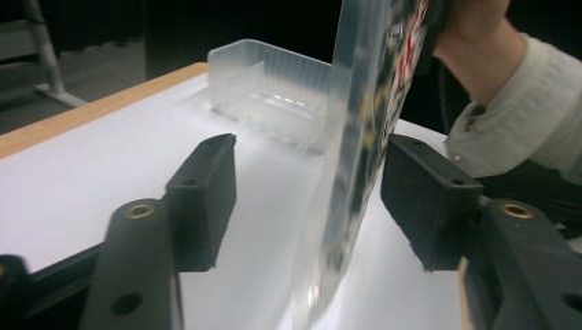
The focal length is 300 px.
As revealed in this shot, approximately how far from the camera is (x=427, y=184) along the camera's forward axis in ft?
0.280

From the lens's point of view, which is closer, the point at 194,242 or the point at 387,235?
the point at 194,242

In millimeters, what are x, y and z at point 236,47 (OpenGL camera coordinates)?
(-95, 205, -517)

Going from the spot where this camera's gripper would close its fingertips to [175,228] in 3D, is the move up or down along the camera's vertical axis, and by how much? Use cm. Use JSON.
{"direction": "down", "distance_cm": 2.1}

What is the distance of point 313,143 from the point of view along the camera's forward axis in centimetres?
45.0

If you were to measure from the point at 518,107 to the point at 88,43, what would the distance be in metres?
2.497

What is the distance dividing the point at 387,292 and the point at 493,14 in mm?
278

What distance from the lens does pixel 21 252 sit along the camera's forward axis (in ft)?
0.823

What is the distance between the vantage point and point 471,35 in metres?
0.298

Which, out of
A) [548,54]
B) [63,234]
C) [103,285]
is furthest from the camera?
[548,54]

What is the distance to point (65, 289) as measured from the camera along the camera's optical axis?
0.063 meters

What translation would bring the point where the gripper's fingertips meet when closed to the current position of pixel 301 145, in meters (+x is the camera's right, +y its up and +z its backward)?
(0.011, 0.026, -0.353)

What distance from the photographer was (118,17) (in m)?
2.144

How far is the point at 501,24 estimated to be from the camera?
11.67 inches

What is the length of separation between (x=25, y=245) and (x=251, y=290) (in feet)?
0.655

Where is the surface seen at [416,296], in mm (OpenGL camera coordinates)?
(121, -126, -285)

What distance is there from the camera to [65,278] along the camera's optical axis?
0.208ft

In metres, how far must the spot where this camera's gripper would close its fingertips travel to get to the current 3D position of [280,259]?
0.209

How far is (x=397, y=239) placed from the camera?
0.341 metres

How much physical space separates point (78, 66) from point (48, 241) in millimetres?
2149

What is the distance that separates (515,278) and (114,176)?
1.237ft

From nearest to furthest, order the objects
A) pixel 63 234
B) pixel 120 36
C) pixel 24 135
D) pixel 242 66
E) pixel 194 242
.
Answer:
pixel 194 242 < pixel 63 234 < pixel 24 135 < pixel 242 66 < pixel 120 36

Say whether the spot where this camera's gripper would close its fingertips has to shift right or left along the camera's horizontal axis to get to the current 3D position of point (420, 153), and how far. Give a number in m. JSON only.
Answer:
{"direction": "right", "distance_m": 0.037}

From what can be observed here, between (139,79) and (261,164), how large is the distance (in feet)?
6.098

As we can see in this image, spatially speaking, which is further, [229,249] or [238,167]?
[238,167]

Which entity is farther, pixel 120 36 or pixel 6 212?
pixel 120 36

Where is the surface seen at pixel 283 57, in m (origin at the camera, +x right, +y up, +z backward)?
(-0.014, 0.196, -0.540)
